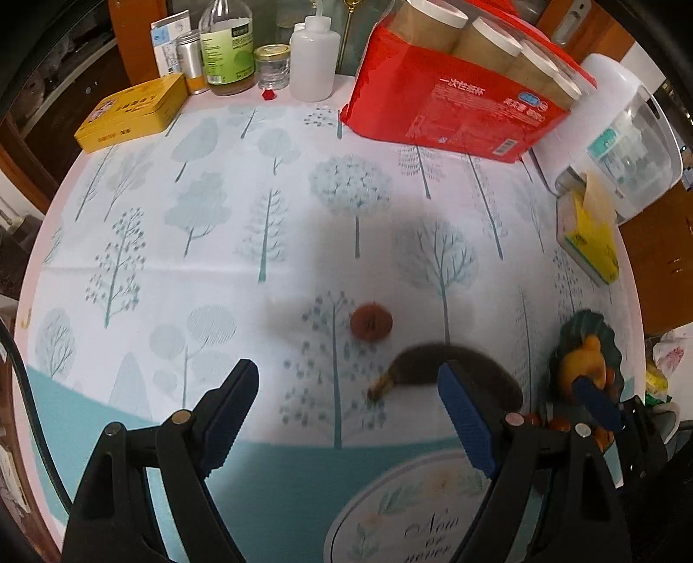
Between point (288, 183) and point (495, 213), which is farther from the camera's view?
point (495, 213)

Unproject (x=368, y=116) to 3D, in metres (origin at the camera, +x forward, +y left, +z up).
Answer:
(0.247, -0.026, 0.195)

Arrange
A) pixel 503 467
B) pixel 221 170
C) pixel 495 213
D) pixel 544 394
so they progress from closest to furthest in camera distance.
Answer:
pixel 503 467, pixel 544 394, pixel 221 170, pixel 495 213

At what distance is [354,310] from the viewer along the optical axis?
0.716 ft

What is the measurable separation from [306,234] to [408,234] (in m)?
0.097

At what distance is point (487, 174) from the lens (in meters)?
0.302

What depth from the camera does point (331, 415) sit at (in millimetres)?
191

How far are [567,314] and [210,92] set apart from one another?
0.604m

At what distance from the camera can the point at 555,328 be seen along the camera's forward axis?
0.816ft

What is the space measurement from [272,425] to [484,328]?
21.0cm

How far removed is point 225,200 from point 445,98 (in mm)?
246

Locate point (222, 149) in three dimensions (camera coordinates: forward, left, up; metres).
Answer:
(0.249, 0.140, 0.165)

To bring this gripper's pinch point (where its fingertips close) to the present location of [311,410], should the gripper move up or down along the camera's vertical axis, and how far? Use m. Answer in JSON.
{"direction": "down", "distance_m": 0.055}

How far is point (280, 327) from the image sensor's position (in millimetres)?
205

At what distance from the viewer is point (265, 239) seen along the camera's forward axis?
225mm

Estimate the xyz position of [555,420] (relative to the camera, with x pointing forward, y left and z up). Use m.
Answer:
(0.204, -0.238, -0.144)

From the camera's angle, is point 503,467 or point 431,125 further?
point 431,125

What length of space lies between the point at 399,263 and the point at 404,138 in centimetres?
16.5

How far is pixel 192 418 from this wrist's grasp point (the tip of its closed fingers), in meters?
0.079

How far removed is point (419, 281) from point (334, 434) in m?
0.151

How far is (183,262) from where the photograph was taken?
0.678ft

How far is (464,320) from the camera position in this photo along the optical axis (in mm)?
232

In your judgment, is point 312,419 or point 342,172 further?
point 342,172

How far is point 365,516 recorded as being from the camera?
167mm

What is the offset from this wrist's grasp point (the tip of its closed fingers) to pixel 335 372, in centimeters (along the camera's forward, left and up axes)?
(7.1, 0.7, -2.7)

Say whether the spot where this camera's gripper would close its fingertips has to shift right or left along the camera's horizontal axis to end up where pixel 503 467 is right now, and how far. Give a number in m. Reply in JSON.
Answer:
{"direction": "right", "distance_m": 0.042}

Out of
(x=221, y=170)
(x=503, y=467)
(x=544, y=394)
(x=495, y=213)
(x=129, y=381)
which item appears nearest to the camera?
(x=503, y=467)
